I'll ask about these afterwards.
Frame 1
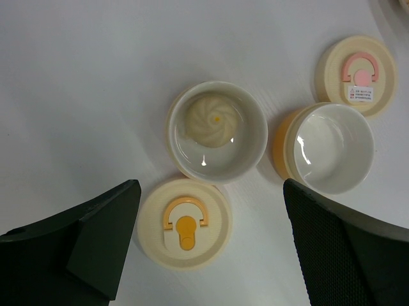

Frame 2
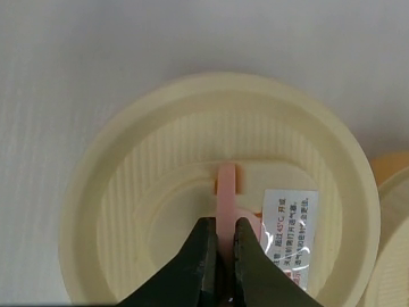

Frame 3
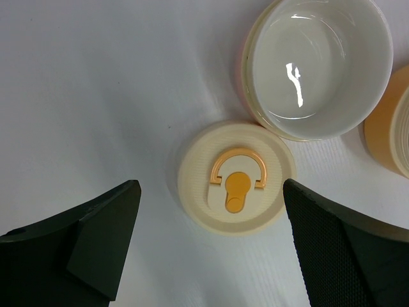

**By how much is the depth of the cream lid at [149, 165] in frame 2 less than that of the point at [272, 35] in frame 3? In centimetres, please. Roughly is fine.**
6

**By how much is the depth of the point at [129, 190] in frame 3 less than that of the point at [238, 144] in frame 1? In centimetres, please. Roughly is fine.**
18

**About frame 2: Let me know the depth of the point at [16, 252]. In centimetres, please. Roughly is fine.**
23

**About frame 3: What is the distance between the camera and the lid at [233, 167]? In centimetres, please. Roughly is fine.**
23

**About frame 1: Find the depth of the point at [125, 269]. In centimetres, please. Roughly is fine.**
30

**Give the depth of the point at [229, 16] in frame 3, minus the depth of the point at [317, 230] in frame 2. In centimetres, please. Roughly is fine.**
6

